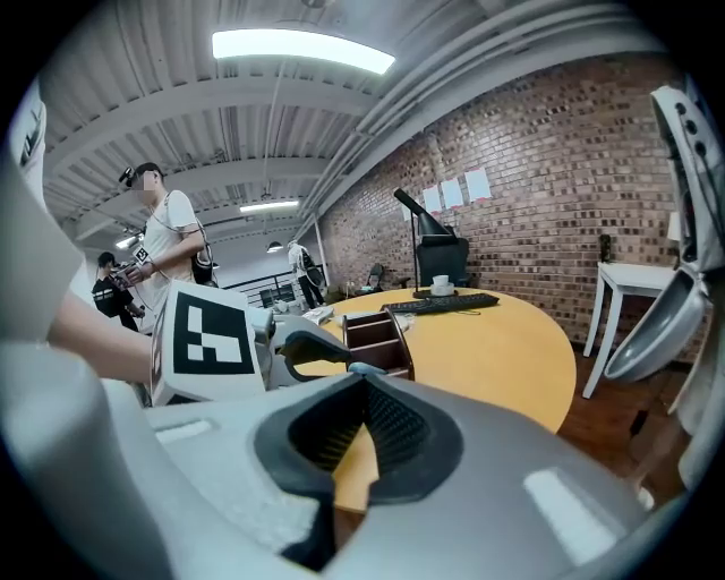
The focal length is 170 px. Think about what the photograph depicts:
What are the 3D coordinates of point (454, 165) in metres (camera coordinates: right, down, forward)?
(0.963, -1.304, 1.456)

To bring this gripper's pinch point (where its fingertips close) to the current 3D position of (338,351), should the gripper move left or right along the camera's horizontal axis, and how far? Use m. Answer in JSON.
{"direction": "left", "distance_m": 0.027}

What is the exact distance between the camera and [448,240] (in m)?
1.46

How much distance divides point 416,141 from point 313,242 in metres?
3.91

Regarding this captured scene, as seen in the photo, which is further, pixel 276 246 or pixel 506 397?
pixel 276 246

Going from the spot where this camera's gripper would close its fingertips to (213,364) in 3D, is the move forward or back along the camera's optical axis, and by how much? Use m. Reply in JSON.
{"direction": "back", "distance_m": 0.028}

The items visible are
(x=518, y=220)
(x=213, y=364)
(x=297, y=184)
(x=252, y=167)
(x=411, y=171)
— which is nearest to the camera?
(x=213, y=364)

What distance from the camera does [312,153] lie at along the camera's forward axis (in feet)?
8.44

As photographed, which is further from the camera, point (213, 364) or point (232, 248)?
point (232, 248)

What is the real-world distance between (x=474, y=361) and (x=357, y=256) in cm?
335.6

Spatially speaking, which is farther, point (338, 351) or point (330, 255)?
point (330, 255)

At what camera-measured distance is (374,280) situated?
3.04m

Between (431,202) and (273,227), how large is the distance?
433.6cm

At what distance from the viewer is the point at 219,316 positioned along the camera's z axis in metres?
0.10

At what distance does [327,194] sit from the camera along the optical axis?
12.622 feet

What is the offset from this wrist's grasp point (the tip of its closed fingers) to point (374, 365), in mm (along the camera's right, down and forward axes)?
(26, 83, 182)

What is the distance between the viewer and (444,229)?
703 mm

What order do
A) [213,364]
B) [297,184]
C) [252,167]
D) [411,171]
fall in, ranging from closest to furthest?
[213,364] < [411,171] < [252,167] < [297,184]

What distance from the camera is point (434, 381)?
0.28 metres

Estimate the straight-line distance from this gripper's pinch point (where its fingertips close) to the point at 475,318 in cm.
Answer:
51.3

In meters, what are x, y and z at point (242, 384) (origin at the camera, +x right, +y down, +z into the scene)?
(-0.077, 0.061, 0.087)

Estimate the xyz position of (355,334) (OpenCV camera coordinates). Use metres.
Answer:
(-0.017, 0.088, 0.320)

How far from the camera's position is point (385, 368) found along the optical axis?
29.3 centimetres

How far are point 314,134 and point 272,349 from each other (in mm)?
3201

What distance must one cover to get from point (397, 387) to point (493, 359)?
0.33 meters

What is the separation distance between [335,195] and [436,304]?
3798 millimetres

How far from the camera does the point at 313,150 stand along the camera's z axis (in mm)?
2475
